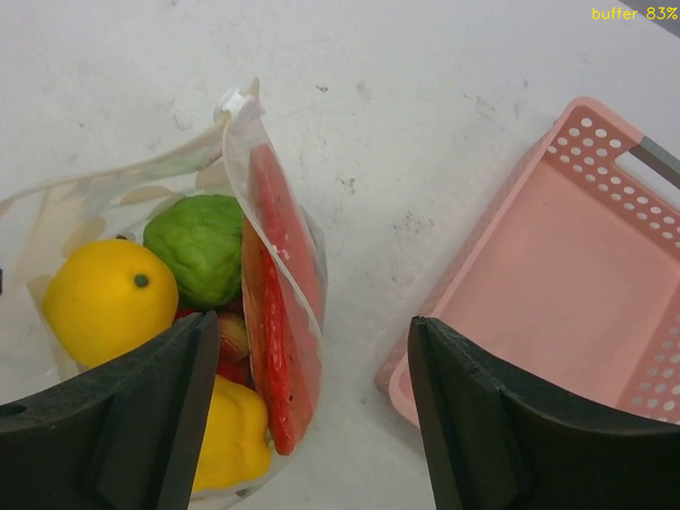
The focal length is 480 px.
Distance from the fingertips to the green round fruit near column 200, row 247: 14.5 cm.
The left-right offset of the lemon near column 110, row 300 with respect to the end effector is 9.6 cm to the left.
